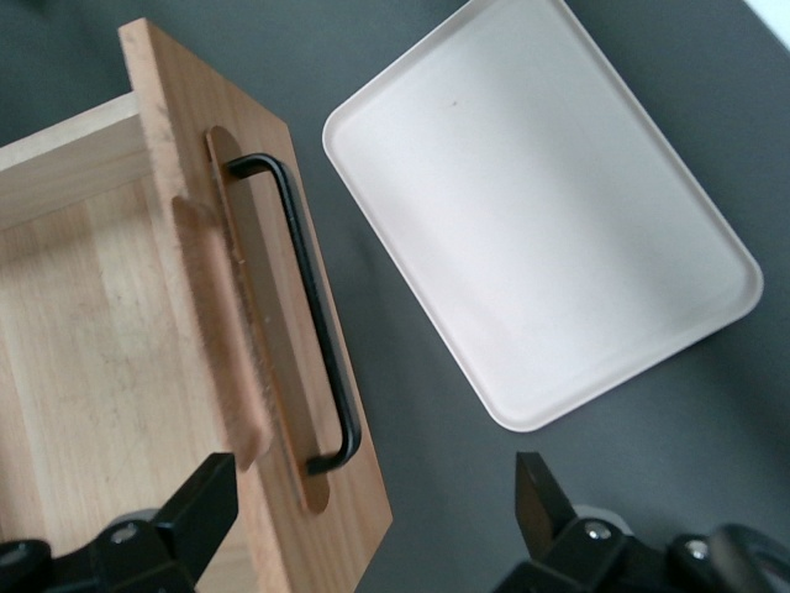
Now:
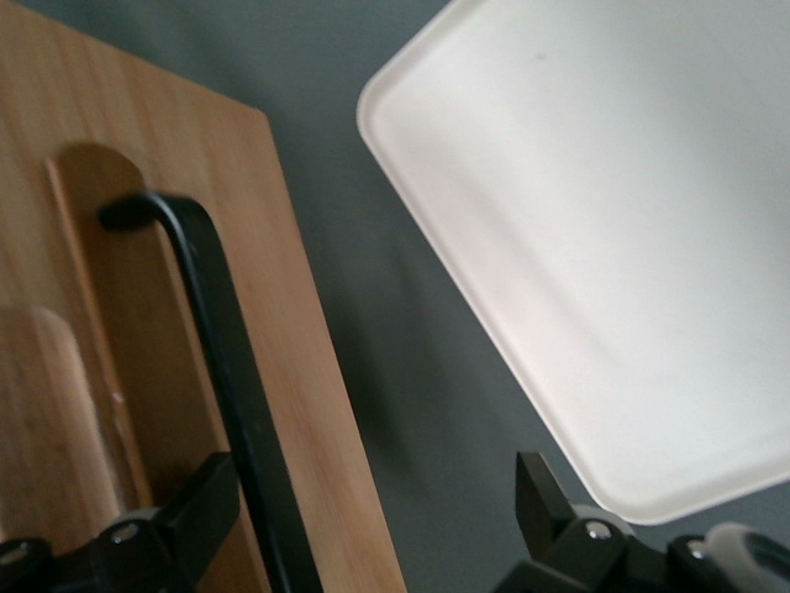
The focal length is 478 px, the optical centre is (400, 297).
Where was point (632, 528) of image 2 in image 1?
[519, 437]
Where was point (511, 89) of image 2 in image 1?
[435, 124]
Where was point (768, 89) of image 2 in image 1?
[595, 135]
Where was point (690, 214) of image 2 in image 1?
[552, 213]
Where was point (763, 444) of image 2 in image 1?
[599, 368]
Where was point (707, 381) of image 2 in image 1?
[565, 327]
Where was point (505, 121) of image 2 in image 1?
[430, 146]
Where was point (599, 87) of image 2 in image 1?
[493, 126]
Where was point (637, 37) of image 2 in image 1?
[517, 96]
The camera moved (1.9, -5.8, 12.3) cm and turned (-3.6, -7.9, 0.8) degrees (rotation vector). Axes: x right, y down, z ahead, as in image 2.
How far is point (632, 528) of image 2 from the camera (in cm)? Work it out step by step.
In image 1: (519, 437)
Lens distortion: small
Corrected for the turn = (519, 437) rotated by (3.6, 7.9, -0.8) degrees = (591, 408)
Shift in y = 408 - 528 = -120 px
Pixels from centre = 408 - 297 = 111 px
Depth = (focal length × move down - pixels from centre × move ahead) / shift = (478 × (-5.8) - 111 × 12.3) / (-120) = (-2772.4 - 1365.3) / (-120) = -4137.7 / (-120) = 34.5 cm
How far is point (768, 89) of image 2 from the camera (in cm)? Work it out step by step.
In image 1: (595, 135)
Lens distortion: small
Corrected for the turn = (595, 135) rotated by (3.6, 7.9, -0.8) degrees = (680, 84)
Shift in x = 680 - 768 = -88 px
Pixels from centre = 680 - 400 = 280 px
Depth = (focal length × move right - pixels from centre × move ahead) / shift = (478 × 1.9 - 280 × 12.3) / (-88) = (908.2 - 3444) / (-88) = -2535.8 / (-88) = 28.8 cm
